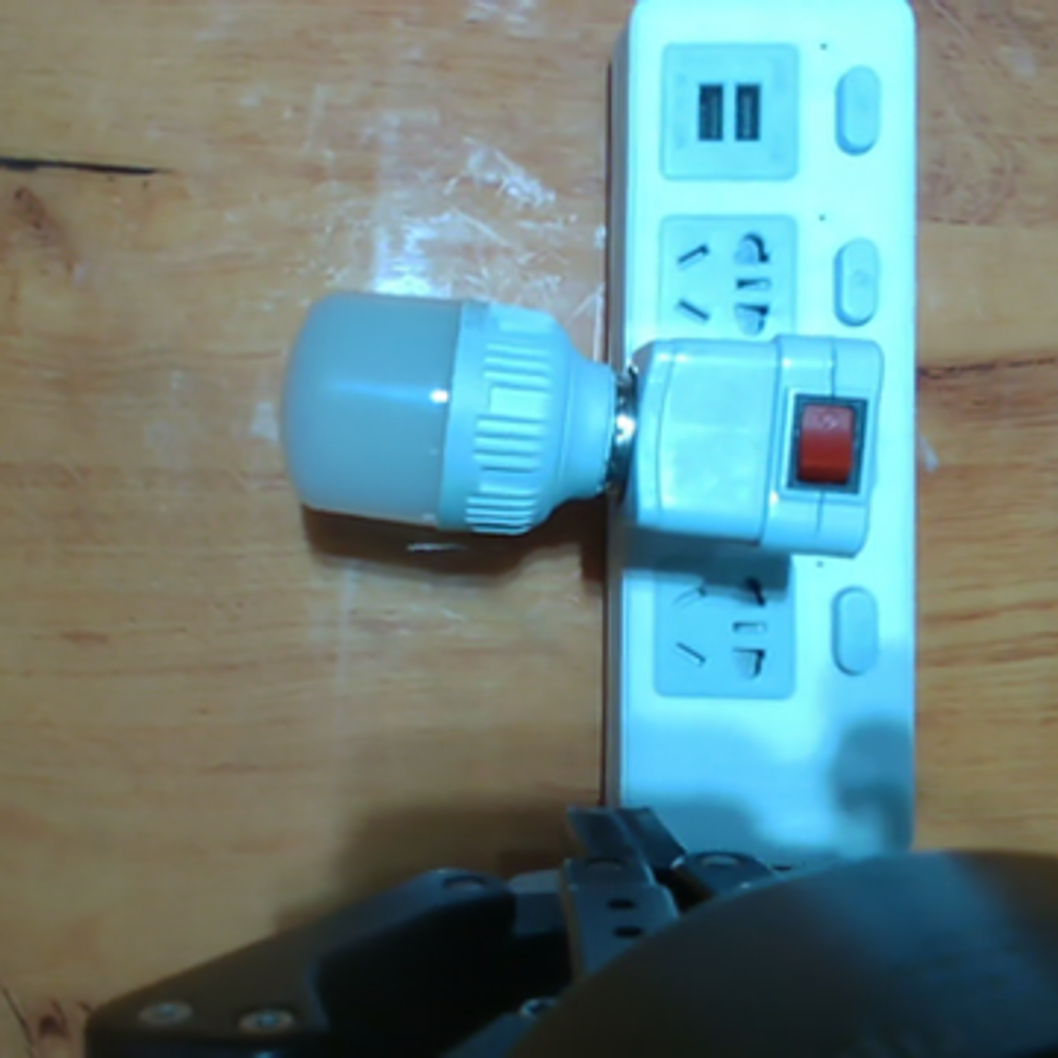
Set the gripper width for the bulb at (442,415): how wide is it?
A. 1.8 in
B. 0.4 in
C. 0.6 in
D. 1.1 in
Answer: A. 1.8 in
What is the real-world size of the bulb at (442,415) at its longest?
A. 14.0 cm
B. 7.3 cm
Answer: B. 7.3 cm
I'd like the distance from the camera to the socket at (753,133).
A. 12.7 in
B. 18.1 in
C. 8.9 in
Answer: A. 12.7 in
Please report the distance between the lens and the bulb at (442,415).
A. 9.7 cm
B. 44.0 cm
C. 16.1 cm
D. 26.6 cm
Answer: D. 26.6 cm
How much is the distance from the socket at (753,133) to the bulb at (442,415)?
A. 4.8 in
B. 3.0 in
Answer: A. 4.8 in
